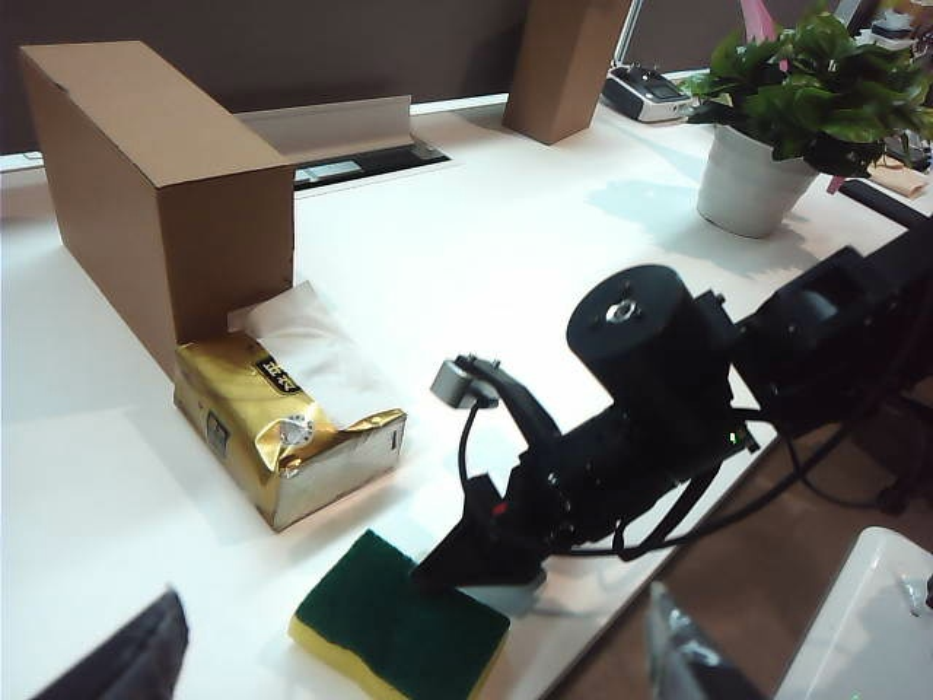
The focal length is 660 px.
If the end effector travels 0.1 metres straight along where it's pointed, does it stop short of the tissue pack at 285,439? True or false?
True
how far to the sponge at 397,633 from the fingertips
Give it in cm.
29.2 centimetres, roughly.
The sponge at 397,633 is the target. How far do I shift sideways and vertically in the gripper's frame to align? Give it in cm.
The alignment correction needed for the sponge at 397,633 in the end effector's frame is 3.7 centimetres left and 23.0 centimetres down.
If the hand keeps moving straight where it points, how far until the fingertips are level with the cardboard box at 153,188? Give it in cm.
32.0 centimetres ahead.
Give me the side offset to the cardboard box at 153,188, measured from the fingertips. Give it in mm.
Around 184 millimetres left.
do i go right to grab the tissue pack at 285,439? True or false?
False
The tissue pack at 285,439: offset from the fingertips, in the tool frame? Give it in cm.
It's 11.3 centimetres left, 16.6 centimetres down and 26.6 centimetres forward.
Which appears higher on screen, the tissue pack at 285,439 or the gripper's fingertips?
In the picture, the tissue pack at 285,439 appears higher than the gripper's fingertips.
